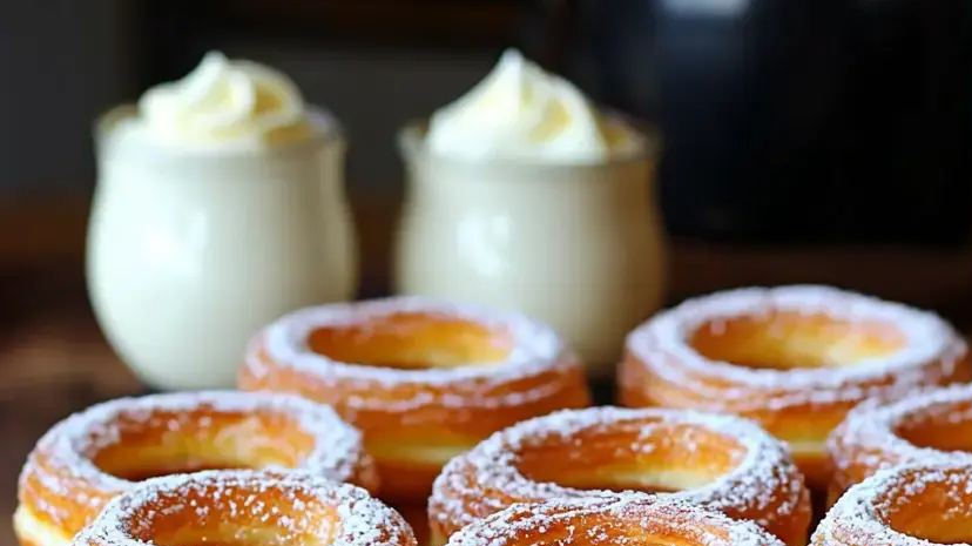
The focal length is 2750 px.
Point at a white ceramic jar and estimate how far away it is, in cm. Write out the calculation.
Location: (213, 244)
Endpoints: (95, 311), (343, 160)
Size in the image = √((343 − 95)² + (311 − 160)²) = 290 px
Actual size ≈ 8.9 cm
Distance from the camera = focal length × actual size / size in the image = 2750 × 8.9 / 290 = 84.4 cm
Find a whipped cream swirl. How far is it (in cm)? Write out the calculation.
Location: (527, 120)
Endpoints: (436, 115), (633, 127)
Size in the image = √((633 − 436)² + (127 − 115)²) = 197 px
Actual size ≈ 6.1 cm
Distance from the camera = focal length × actual size / size in the image = 2750 × 6.1 / 197 = 85.2 cm
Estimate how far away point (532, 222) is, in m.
0.854
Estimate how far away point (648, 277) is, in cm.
88.0
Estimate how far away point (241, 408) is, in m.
0.675
